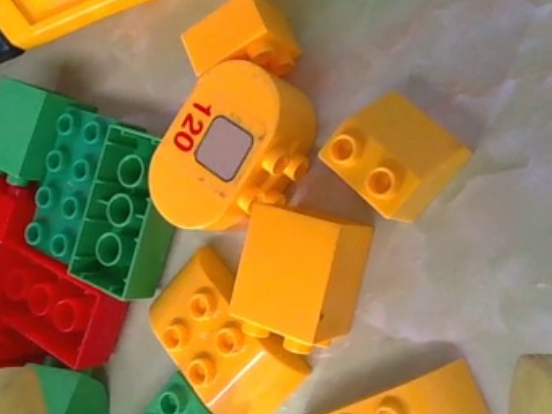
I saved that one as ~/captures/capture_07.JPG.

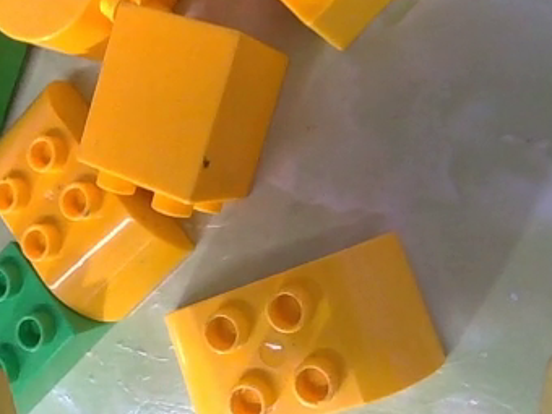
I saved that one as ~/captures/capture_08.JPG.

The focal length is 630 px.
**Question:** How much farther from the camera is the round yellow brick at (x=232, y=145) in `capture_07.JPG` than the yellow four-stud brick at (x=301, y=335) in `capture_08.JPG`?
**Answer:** 8.0 cm

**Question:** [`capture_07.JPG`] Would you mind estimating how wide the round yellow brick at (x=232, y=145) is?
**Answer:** 4.8 cm

